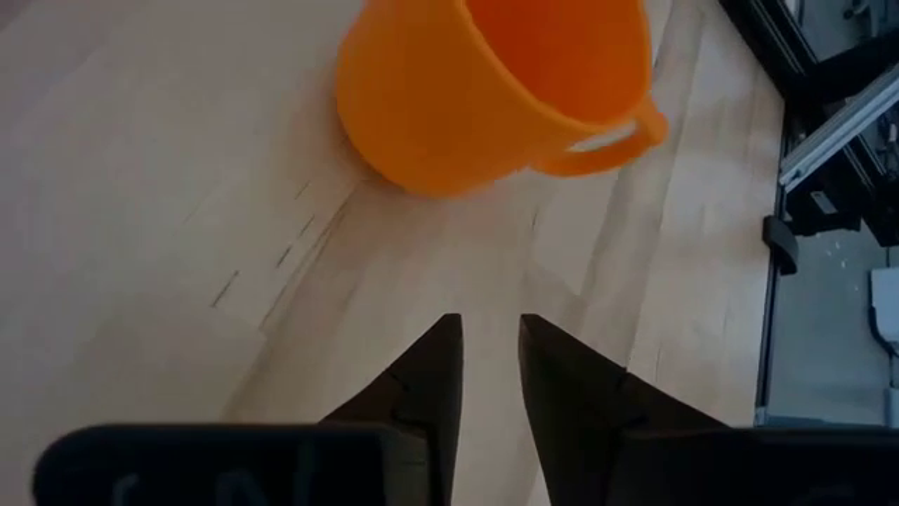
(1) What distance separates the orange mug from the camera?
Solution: 12.1 centimetres
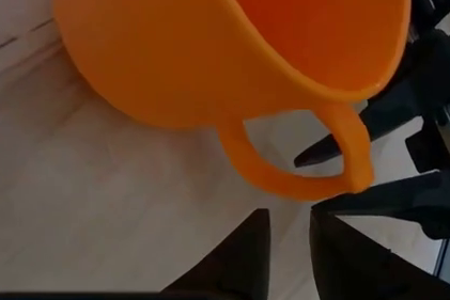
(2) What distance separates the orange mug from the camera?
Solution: 7.6 centimetres
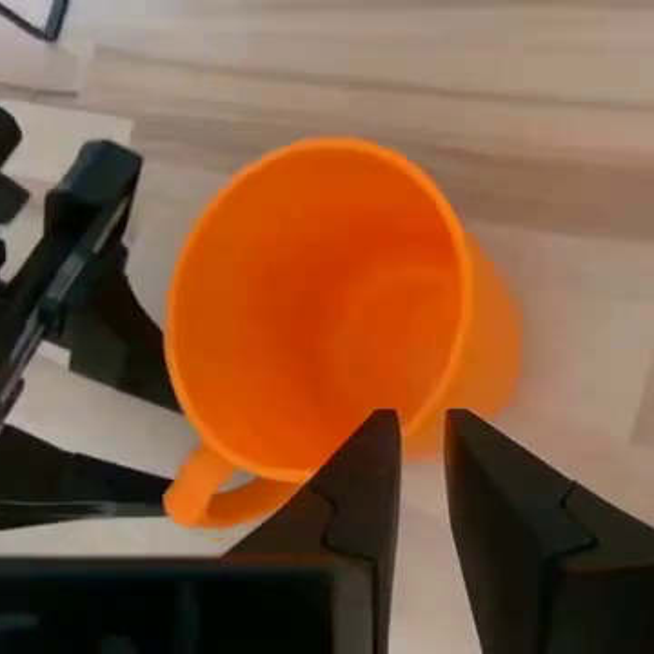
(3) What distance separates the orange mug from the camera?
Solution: 23.0 centimetres
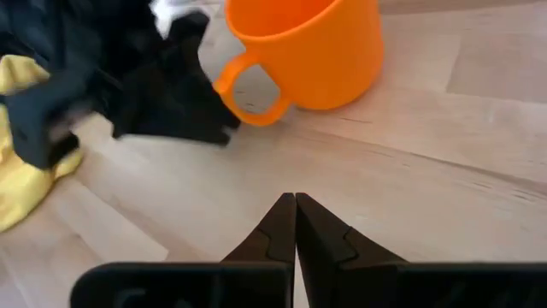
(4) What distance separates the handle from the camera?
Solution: 18.5 centimetres
